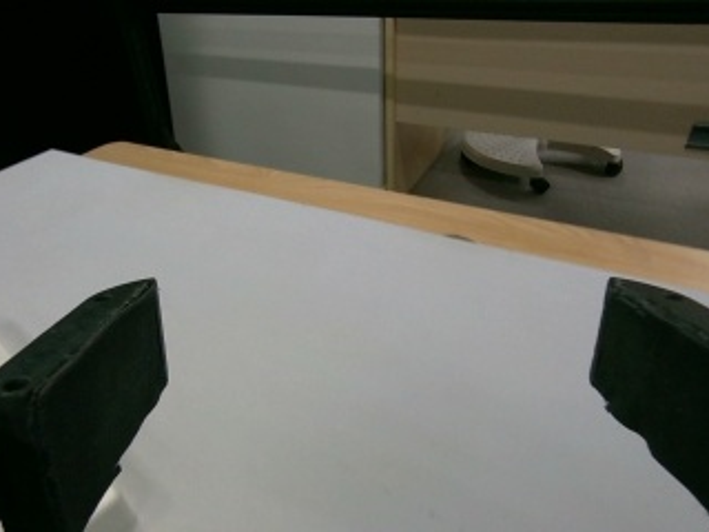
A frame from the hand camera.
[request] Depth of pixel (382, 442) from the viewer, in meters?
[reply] About 0.258 meters
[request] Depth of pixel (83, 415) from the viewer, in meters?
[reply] About 0.067 meters
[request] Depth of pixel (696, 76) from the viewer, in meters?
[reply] About 1.187 meters
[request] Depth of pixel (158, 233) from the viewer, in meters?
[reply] About 0.444 meters
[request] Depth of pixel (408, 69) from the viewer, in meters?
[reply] About 1.426 meters
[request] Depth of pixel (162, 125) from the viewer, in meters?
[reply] About 1.473 meters
